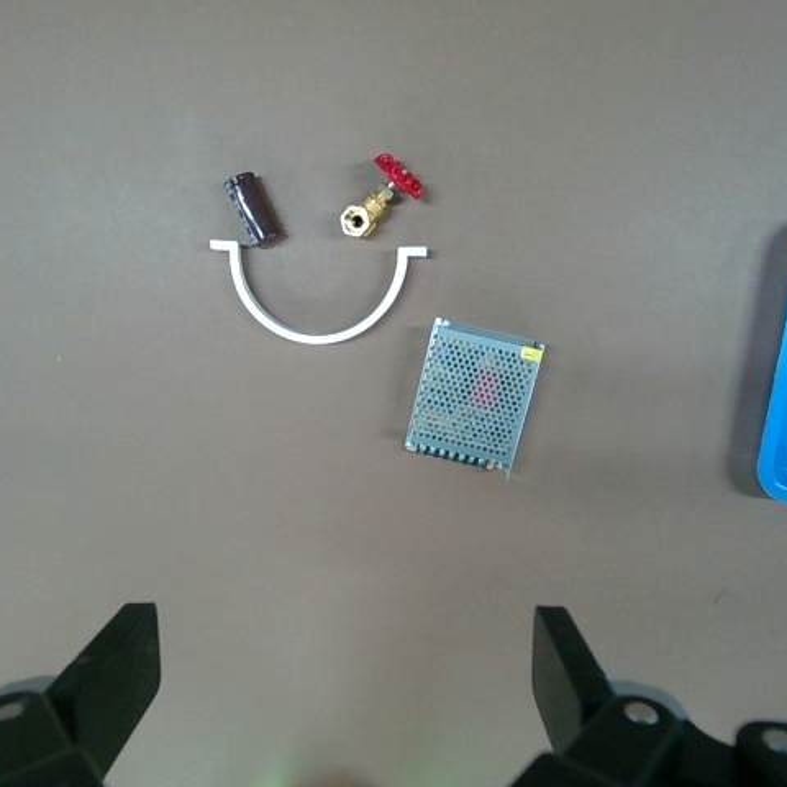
- What's the camera depth reading for the perforated metal box seen at x=481, y=373 (centimeters)? Return JSON.
- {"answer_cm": 57.8}
- To have my jaws aim straight at the perforated metal box seen at x=481, y=373, which way in my camera view: up or down? Return JSON.
- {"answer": "up"}
- What's the left-right separation from the fingertips to the perforated metal box seen at x=481, y=373 (centimeters)? Return JSON. Positive means right.
- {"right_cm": 9.6}
